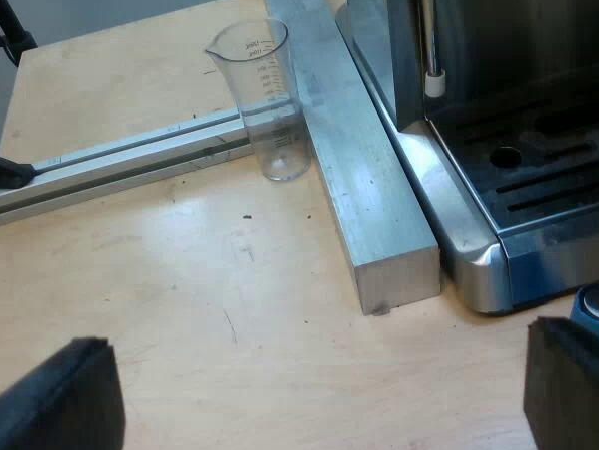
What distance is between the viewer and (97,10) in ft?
3.133

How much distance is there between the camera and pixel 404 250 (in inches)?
13.70

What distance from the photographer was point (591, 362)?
3.72 inches

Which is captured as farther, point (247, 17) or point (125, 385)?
point (247, 17)

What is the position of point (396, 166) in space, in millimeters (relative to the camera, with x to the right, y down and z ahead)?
(63, -38, 396)

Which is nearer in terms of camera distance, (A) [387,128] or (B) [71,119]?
(A) [387,128]

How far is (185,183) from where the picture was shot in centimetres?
50.5

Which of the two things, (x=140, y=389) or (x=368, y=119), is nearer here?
(x=140, y=389)

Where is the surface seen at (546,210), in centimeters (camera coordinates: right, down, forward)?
(13.8, -0.8, 34.0)

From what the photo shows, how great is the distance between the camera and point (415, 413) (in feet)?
1.101

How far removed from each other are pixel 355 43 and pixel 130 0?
59.1cm

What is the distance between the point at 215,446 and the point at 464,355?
0.500 ft

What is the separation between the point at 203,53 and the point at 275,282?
0.316 m

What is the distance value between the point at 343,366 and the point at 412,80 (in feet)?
0.611

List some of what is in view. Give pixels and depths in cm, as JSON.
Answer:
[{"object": "espresso machine", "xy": [524, 180], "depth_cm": 35.9}, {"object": "thinner rail", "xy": [112, 165], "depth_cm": 49.5}, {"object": "aluminium bar", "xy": [368, 200], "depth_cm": 38.0}]

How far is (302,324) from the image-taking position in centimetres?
38.9

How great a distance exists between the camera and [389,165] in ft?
1.305

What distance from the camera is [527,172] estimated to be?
14.25 inches
